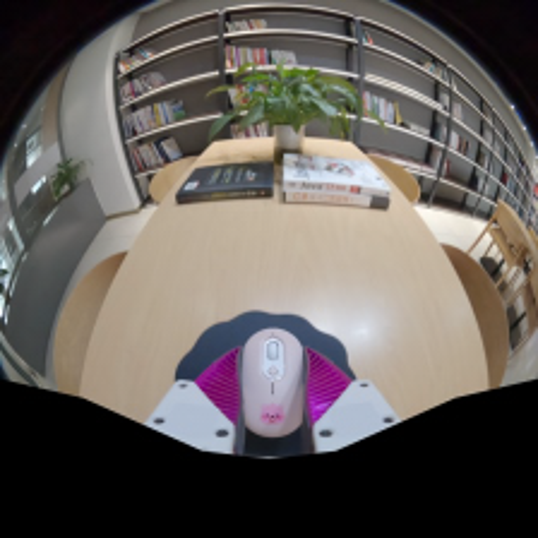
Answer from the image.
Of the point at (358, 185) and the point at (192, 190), the point at (192, 190) is lower.
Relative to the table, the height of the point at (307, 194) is 0.023 m.
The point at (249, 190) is 0.023 m above the table.
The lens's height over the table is 0.255 m.
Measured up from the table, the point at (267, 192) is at 0.016 m.
